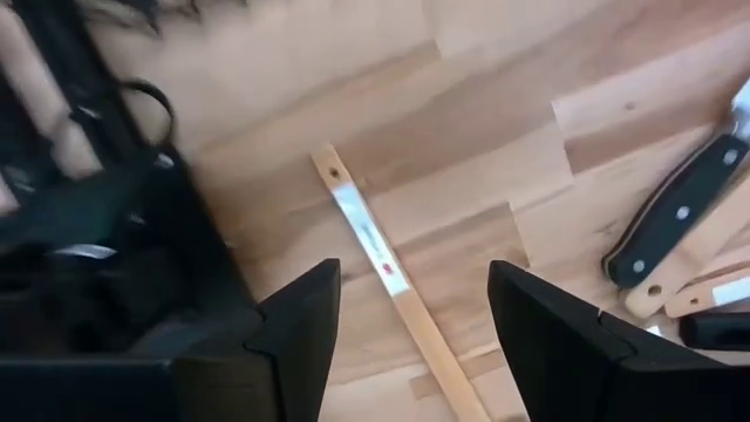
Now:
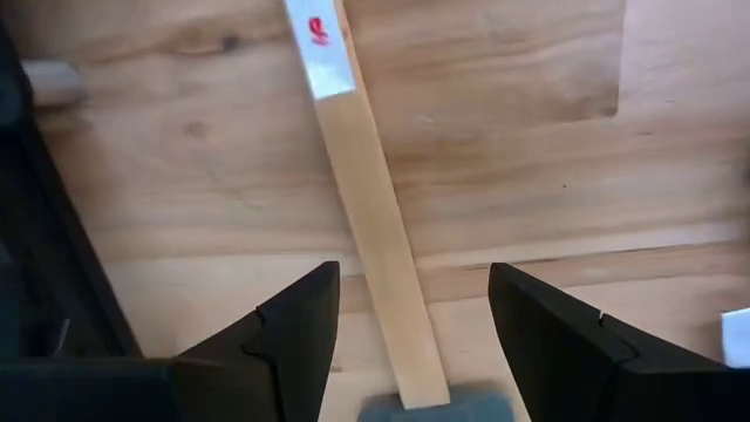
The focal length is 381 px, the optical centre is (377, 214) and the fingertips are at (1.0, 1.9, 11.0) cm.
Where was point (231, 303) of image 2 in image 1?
[359, 407]
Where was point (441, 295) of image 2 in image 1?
[475, 373]
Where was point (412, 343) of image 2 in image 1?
[467, 404]
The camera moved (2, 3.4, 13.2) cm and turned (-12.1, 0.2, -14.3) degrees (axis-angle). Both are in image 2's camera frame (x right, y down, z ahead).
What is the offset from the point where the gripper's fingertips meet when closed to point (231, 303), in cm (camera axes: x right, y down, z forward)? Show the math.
In image 1: (359, 407)
Lens distortion: small
With the camera's turn undone = (359, 407) rotated by (12.1, -0.2, 14.3) degrees = (325, 306)
Disparity in x = 325 - 231 = 94 px
Pixels from centre = 325 - 377 = -52 px
Depth = (focal length * move right - pixels from centre * move ahead) / disparity = (381 * 2 - (-52) * 13.2) / 94 = (762 - (-686.4)) / 94 = 1448.4 / 94 = 15.4 cm
Right of the camera = (x - centre x) * depth / focal length = (231 - 377) * 15.4 / 381 = -5.9 cm
Down from the camera = (y - centre y) * depth / focal length = (303 - 214) * 15.4 / 381 = 3.6 cm
Offset = (right, down, depth) - fingertips = (-5.9, 3.6, 15.4) - (1.0, 1.9, 11.0) = (-6.9, 1.7, 4.4) cm
Between the fingers? no
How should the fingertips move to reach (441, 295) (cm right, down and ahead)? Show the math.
In image 1: (475, 373)
Lens distortion: small
With the camera's turn undone = (475, 373) rotated by (12.1, -0.2, 14.3) degrees = (437, 303)
Disparity in y = 303 - 295 = 8 px, too small to triangulate
Depth by eye ~ 13.9 cm
Right of the camera = (x - centre x) * depth / focal length = (441 - 377) * 13.9 / 381 = 2.3 cm
Down from the camera = (y - centre y) * depth / focal length = (295 - 214) * 13.9 / 381 = 3.0 cm
Offset = (right, down, depth) - fingertips = (2.3, 3.0, 13.9) - (1.0, 1.9, 11.0) = (1.3, 1.1, 2.9) cm
Between the fingers? no
